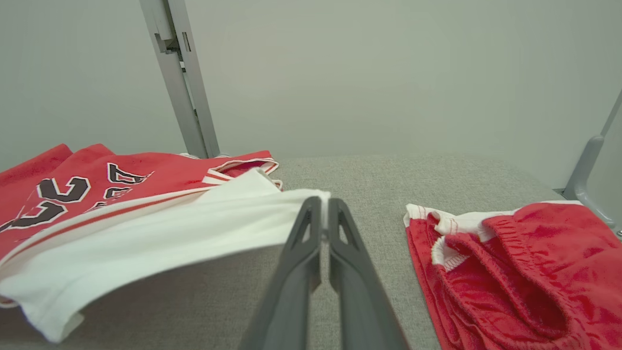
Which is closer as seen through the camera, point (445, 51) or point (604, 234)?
point (604, 234)

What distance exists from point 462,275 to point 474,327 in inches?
1.81

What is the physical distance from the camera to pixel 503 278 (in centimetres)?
18.0

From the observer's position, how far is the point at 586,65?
60.8 cm

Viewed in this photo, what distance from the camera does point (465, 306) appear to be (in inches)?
6.71

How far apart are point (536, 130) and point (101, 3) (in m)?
0.953

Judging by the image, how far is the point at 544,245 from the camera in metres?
0.196

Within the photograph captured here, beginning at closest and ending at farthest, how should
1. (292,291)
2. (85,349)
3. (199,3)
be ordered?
(292,291)
(85,349)
(199,3)

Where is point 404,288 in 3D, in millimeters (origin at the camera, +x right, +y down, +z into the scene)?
(66, 81, 205)

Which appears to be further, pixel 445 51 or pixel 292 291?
pixel 445 51

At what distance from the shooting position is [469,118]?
0.660 m

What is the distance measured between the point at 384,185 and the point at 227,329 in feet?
0.697

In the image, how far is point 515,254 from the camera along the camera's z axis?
183 mm

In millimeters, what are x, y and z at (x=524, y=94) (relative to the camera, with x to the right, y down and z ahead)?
(473, -179, 637)

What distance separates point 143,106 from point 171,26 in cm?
17.6

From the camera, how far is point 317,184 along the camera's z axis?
1.078ft

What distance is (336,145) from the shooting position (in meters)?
0.685

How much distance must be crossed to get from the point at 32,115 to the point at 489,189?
86.5cm

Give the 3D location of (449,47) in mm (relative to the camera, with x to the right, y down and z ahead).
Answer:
(276, -257, 583)

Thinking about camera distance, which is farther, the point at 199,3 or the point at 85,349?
the point at 199,3

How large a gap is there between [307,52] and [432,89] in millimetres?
277

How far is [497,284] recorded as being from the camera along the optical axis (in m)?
0.188

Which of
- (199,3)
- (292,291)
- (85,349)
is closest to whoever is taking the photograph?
(292,291)
